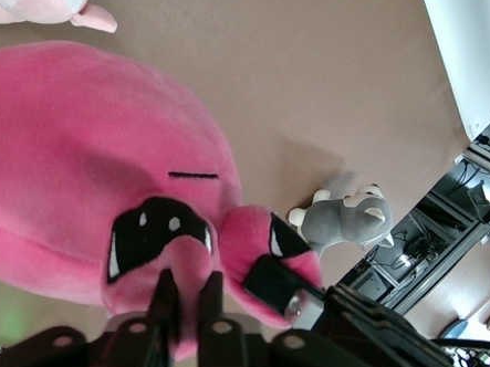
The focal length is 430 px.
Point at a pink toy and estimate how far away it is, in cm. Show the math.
Position in the image: (46, 156)
Edge pixels: (66, 299), (164, 77)
Span in pixels = sqrt((164 - 66)^2 + (299 - 77)^2) = 243 px
Physical span ≈ 12.5 cm
Depth = focal length * physical span / span in pixels = 430 * 12.5 / 243 = 22.1 cm
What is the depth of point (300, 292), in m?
0.262
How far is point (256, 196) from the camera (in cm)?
85.3
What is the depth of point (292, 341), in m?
0.110
